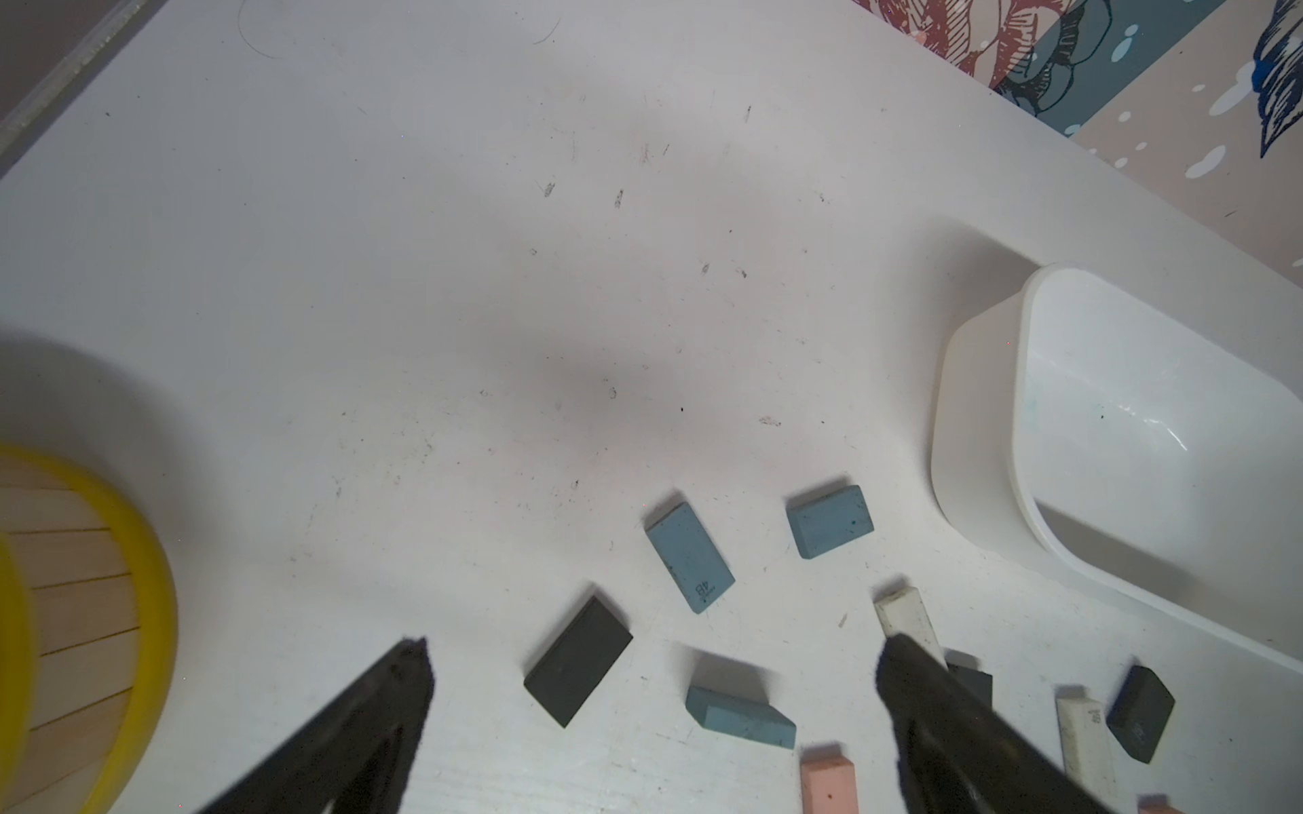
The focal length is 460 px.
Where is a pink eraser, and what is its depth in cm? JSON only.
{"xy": [825, 775], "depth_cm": 21.8}
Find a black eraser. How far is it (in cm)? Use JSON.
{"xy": [567, 673], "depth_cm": 20.0}
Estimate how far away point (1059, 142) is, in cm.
38.8
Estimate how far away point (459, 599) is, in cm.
20.3
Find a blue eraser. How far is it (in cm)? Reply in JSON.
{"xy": [699, 569], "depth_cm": 22.4}
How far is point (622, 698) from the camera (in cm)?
21.1
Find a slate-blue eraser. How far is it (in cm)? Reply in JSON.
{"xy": [735, 716], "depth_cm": 20.2}
